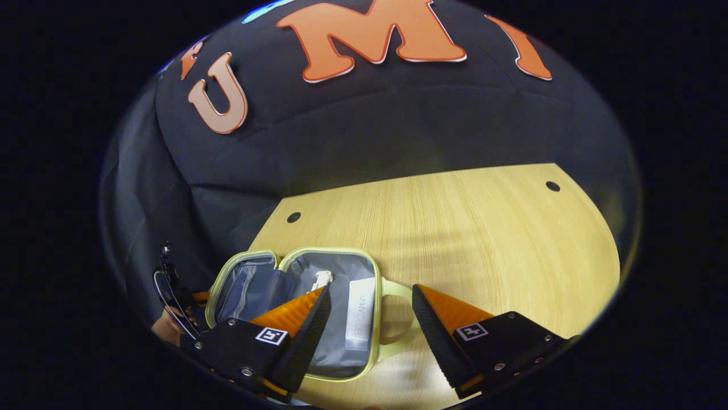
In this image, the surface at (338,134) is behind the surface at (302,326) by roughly 34.2cm.
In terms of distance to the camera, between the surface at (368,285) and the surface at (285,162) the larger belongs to the surface at (285,162).
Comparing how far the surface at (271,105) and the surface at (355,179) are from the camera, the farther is the surface at (355,179).
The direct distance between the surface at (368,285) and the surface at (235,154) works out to 59.2cm.
